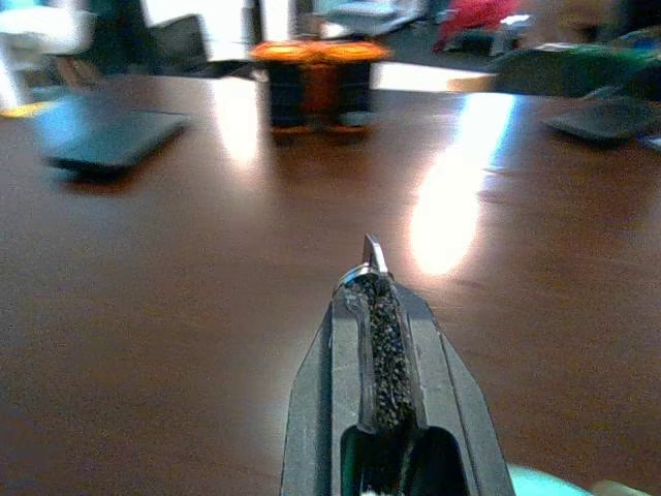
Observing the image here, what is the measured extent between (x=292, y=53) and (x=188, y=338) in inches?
13.06

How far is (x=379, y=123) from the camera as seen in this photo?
493 mm

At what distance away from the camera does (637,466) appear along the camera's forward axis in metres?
0.17

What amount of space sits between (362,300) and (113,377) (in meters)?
0.16

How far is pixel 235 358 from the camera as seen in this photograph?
0.21 metres

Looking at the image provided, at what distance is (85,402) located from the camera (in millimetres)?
186

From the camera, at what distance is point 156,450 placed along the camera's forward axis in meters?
0.17

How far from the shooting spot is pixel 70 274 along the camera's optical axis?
26.0 cm

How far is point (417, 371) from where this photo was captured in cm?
7.4

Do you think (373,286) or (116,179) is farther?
(116,179)

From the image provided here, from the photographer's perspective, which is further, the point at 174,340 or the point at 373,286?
the point at 174,340

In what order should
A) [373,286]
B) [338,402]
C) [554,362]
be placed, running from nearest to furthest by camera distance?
[338,402] < [373,286] < [554,362]

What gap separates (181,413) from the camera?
0.18 metres

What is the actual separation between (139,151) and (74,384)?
256 millimetres

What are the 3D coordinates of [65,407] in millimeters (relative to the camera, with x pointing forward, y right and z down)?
(184, -117, 72)

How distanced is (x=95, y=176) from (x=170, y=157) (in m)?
0.07

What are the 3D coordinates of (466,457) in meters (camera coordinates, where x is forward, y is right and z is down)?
(0.063, 0.020, 0.032)

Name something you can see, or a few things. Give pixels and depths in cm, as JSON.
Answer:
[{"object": "keys", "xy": [372, 248], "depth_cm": 12.9}]
